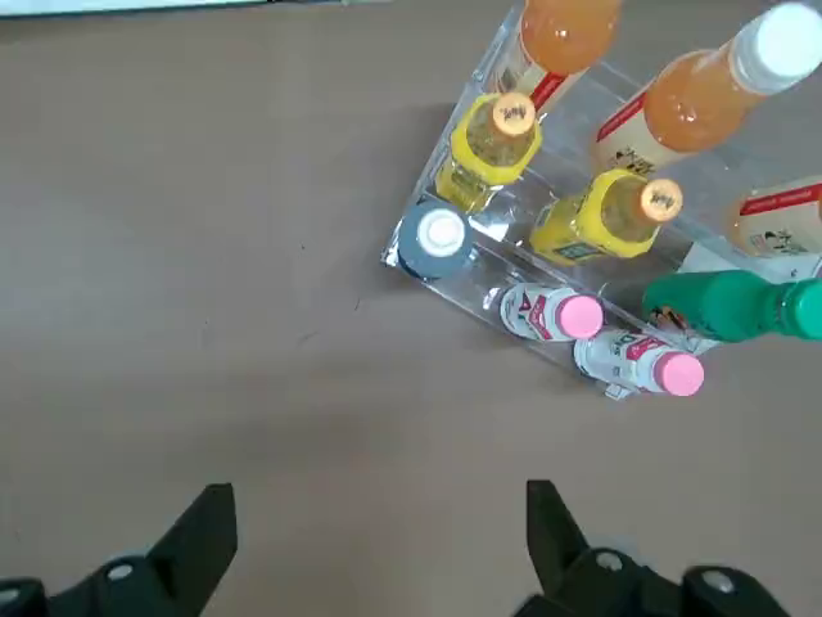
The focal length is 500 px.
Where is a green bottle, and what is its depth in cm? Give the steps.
Pixel: (719, 306)
Edges: (731, 270), (731, 342)
Apparent size = 342 - 270 = 72 px
True size ≈ 6.3 cm
Distance from the camera = focal length · true size / apparent size = 500 · 6.3 / 72 = 43.8 cm
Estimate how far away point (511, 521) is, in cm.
65.0
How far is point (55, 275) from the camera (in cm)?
61.2
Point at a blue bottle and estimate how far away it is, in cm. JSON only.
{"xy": [434, 237], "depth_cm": 41.0}
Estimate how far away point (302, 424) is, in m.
0.63
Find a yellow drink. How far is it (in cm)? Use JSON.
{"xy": [495, 148], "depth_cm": 34.7}
